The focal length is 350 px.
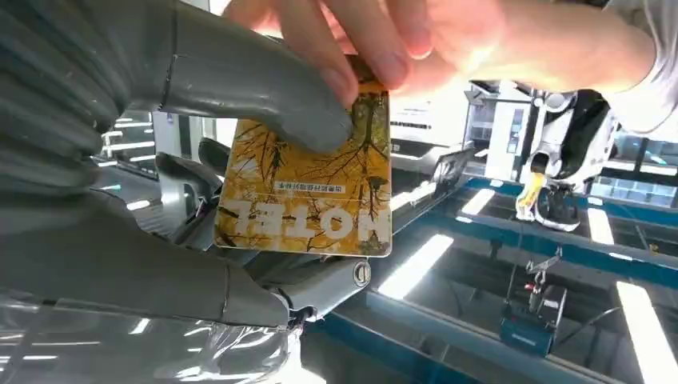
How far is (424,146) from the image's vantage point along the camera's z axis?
6372 mm

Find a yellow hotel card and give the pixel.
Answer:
(307,192)

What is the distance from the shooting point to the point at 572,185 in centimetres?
172.3

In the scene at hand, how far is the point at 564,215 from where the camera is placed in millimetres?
1823

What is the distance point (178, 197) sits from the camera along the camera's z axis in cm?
361.1
